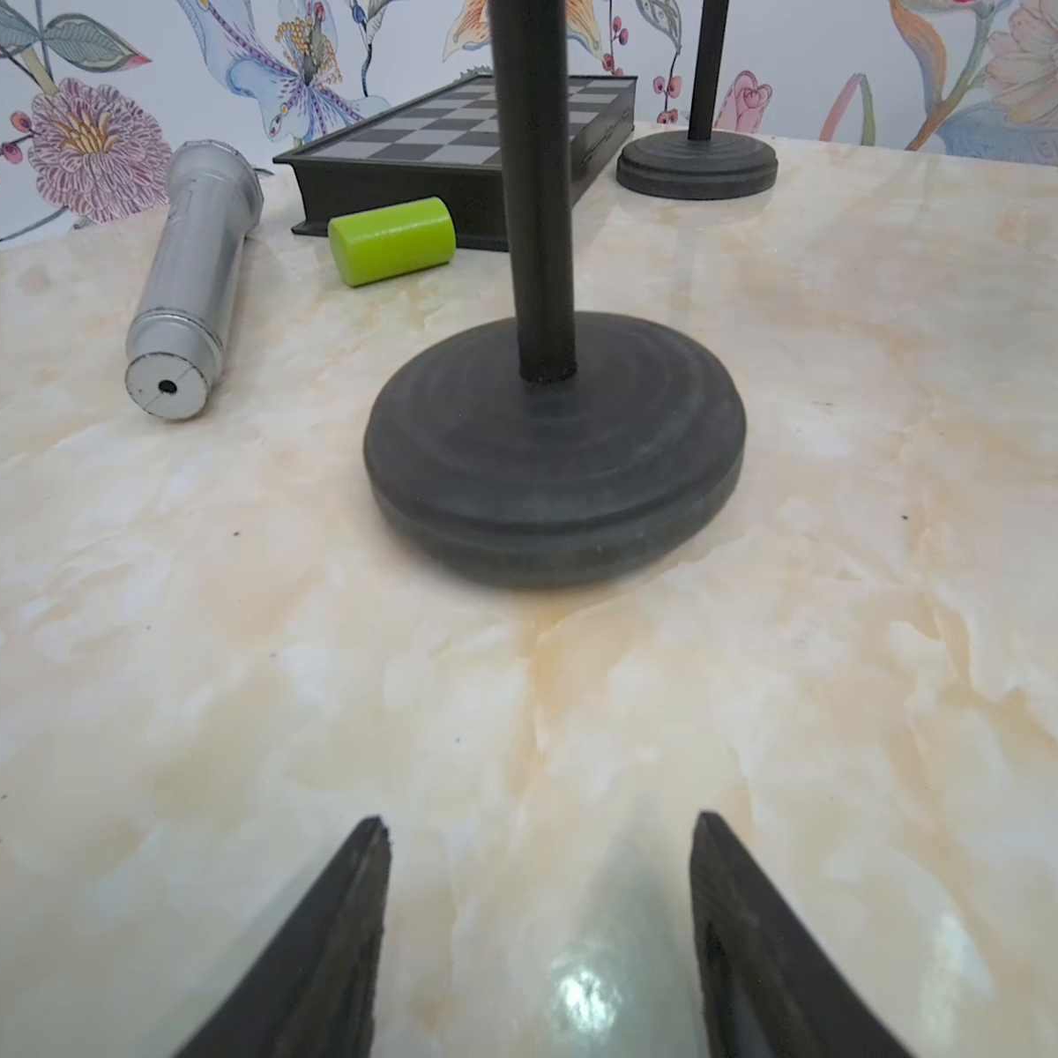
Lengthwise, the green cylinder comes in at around 2.5 inches.
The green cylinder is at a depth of 11.8 inches.
